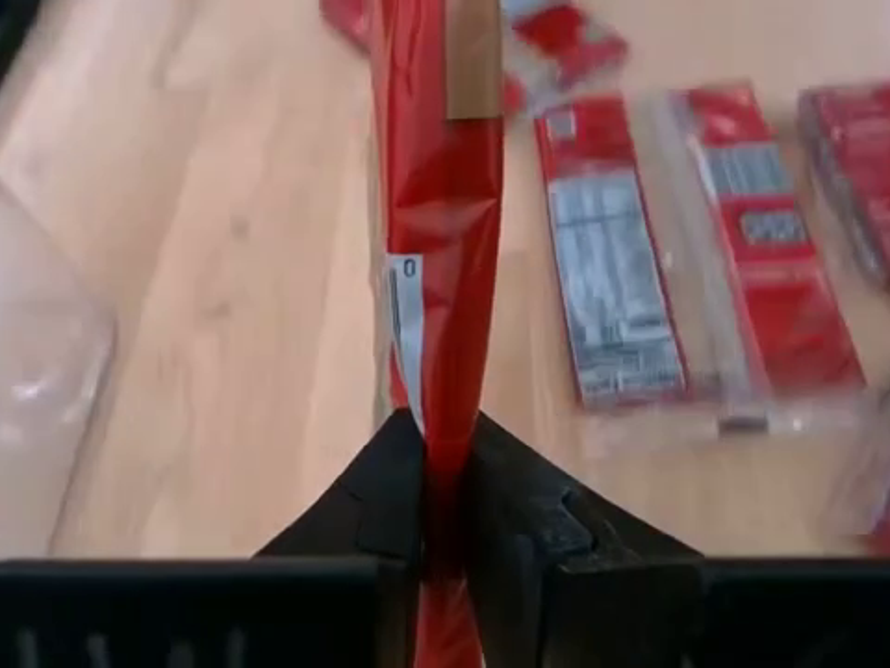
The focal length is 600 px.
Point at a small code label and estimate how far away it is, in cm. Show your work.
Pixel: (614, 303)
Endpoints: (564, 295), (659, 278)
Span in the image = √((659 − 564)² + (295 − 278)²) = 97 px
True span ≈ 3.8 cm
Depth = focal length × true span / span in the image = 600 × 3.8 / 97 = 23.5 cm
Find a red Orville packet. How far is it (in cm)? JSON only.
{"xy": [874, 123], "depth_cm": 26.0}
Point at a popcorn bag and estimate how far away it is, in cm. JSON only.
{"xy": [438, 45], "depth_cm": 7.0}
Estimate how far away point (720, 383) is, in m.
0.22
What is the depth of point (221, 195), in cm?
32.3
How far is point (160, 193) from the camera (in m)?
0.33
